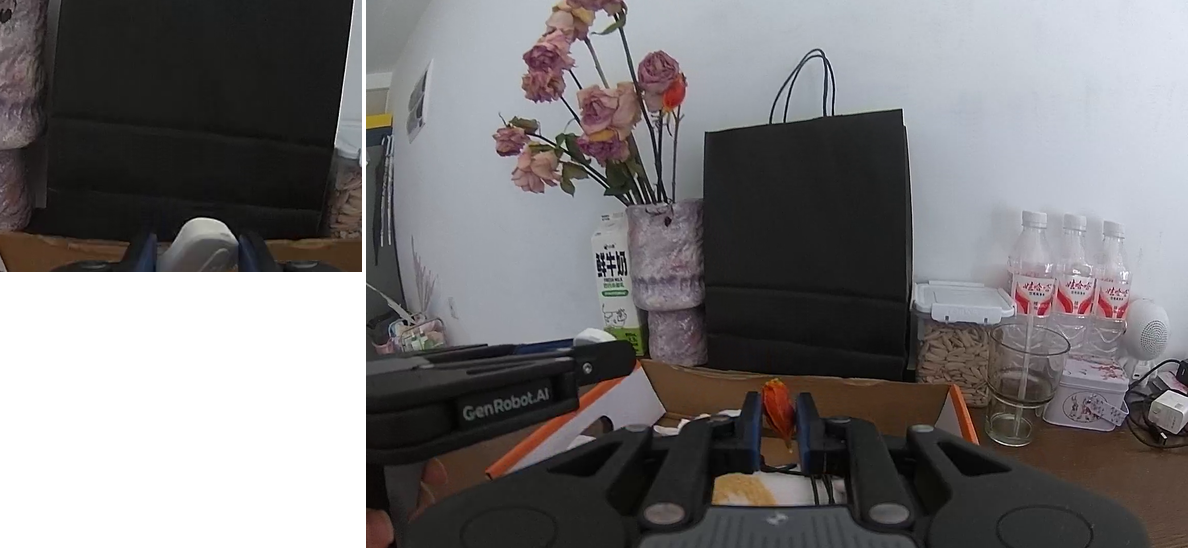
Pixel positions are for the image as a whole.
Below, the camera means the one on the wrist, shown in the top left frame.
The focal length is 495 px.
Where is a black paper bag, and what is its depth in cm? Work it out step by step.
Pixel: (204, 68)
Opposite edges: (54, 59), (341, 96)
Span in pixels = sqrt((341 - 54)^2 + (96 - 59)^2) = 289 px
Actual span ≈ 25.5 cm
Distance from the camera = focal length * actual span / span in pixels = 495 * 25.5 / 289 = 43.7 cm
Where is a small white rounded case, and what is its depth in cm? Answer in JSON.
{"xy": [200, 260], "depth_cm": 14.4}
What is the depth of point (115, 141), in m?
0.436
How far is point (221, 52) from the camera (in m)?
0.426
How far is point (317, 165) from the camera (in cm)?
44.1
